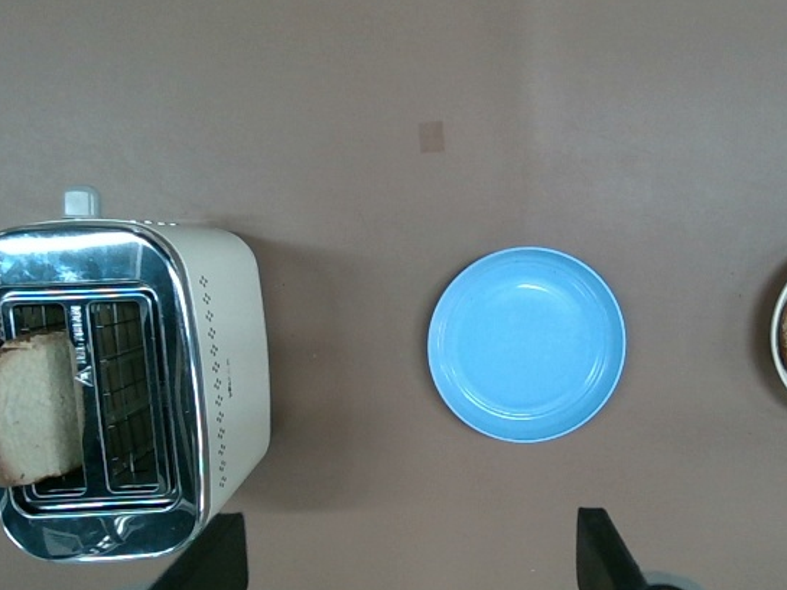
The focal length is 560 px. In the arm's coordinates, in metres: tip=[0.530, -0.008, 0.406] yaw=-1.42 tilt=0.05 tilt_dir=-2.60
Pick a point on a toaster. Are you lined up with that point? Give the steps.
Toaster: pixel (223, 364)
Spot straight below the gripper: (433, 322)
Offset right in the image ~ -0.163 m
Offset up in the image ~ -0.011 m
Image right, in the arm's axes = (cos(yaw), sin(yaw)) = (cos(-1.42), sin(-1.42)) = (0.150, -0.989)
Image up, in the arm's axes = (-sin(yaw), cos(yaw)) = (0.989, 0.150)
Move = offset right * image right + offset up * image up = -0.163 * (0.150, -0.989) + (-0.011) * (0.989, 0.150) = (-0.035, 0.160) m
Target = tip + move = (0.530, -0.008) + (-0.035, 0.160) = (0.495, 0.152) m
Length of the move = sqrt((-0.035)**2 + 0.160**2) = 0.164 m
Lined up (within 0.02 m)? 0.164 >= 0.02, so no
